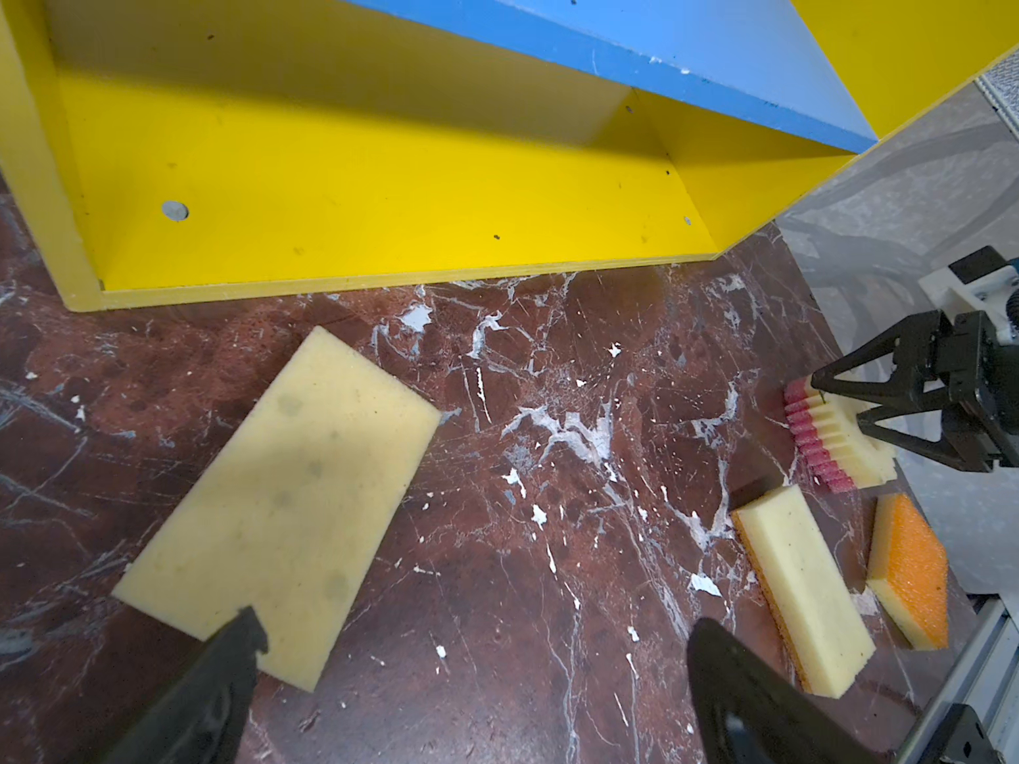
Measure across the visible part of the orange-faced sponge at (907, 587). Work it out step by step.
True size ~ 12.6 cm
Edges: (907, 495), (908, 639)
Size in pixels = sqrt((908 - 907)**2 + (639 - 495)**2) = 144 px
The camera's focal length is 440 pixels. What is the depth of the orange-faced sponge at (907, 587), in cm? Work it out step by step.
Depth = focal length * true size / size in pixels = 440 * 12.6 / 144 = 38.5 cm
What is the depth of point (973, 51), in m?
0.295
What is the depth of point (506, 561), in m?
0.227
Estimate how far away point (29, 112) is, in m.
0.107
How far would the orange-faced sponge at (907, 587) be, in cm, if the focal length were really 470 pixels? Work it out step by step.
Depth = focal length * true size / size in pixels = 470 * 12.6 / 144 = 41.1 cm
